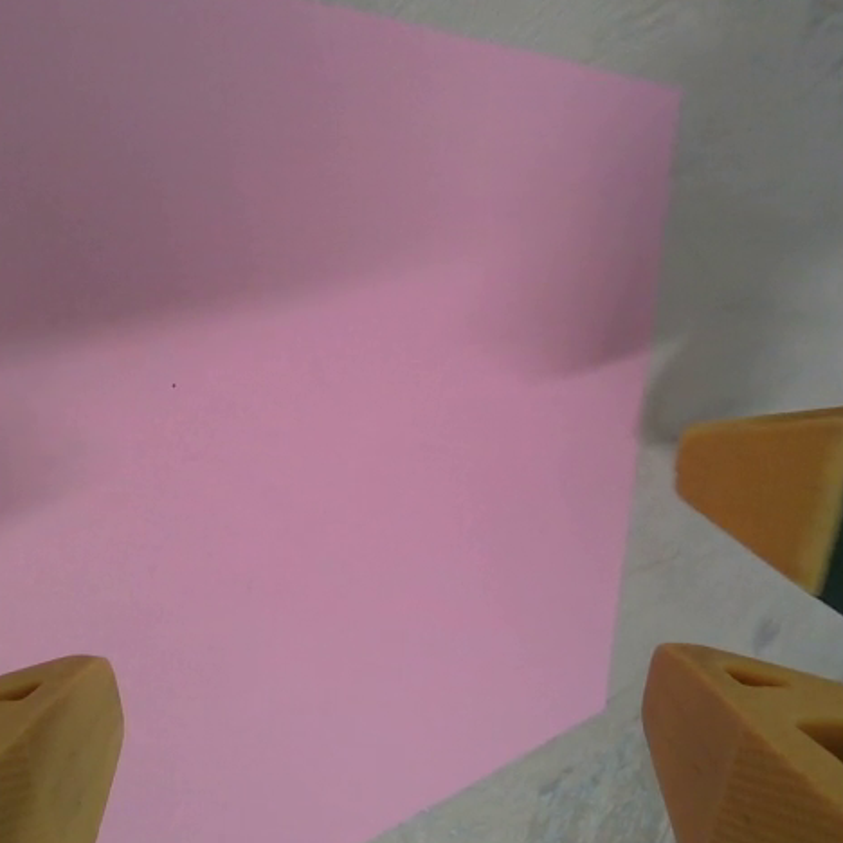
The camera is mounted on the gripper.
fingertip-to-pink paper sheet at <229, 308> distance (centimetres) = 7.1
